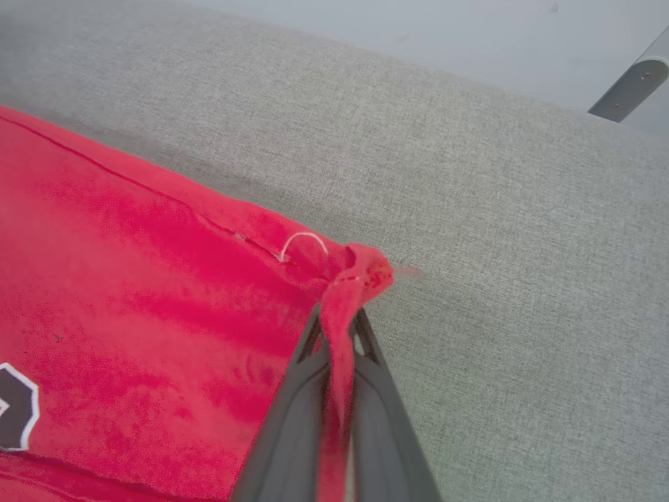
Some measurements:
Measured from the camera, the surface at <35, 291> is 7 inches away.
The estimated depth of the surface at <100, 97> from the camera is 9 inches.
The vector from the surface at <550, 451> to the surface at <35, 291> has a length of 11 inches.
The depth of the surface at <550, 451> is 7 inches.
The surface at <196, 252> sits 7 inches from the camera.
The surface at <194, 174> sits 8 inches from the camera.
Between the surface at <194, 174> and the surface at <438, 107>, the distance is 6 inches.
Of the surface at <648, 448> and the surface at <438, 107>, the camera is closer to the surface at <648, 448>.
